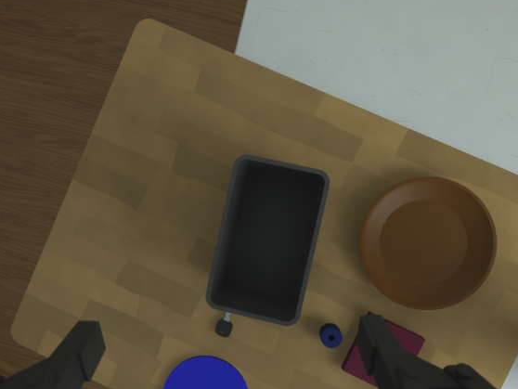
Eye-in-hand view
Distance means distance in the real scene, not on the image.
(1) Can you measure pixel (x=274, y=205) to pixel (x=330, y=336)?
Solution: 6.5 inches
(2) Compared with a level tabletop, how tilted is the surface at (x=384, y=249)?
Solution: 1 degree
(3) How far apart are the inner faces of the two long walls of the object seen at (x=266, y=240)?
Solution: 3.2 inches
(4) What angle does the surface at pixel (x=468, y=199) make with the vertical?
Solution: 62 degrees
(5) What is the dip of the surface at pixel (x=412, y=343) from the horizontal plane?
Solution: 0 degrees
